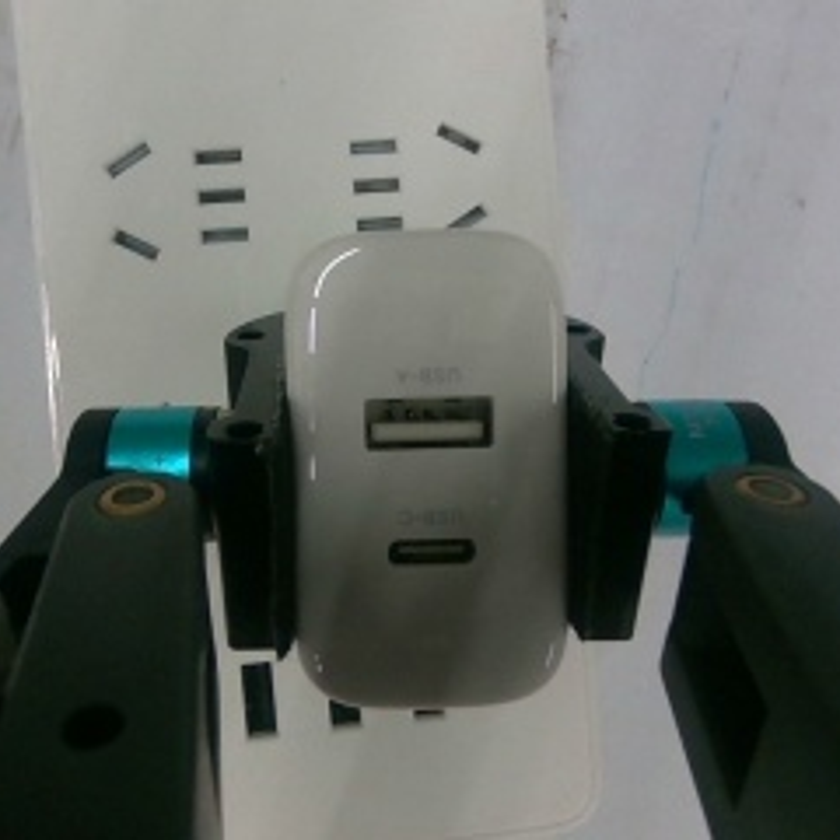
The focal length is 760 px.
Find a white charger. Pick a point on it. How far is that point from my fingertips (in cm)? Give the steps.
Where the fingertips would meet: at (406, 463), depth ≈ 11.2 cm
White charger: at (425, 379), depth ≈ 8.9 cm
Forward = object depth − fingertip depth = 8.9 − 11.2 = -2.3 cm
Right of the fingertips ≈ 0.0 cm
Down from the fingertips ≈ -1.1 cm
Total distance = √(forward² + right² + down²) = √((-2.3)² + 0.0² + (-1.1)²) = 2.5 cm
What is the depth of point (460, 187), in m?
0.125
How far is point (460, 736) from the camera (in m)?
0.128
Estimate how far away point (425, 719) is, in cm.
12.7
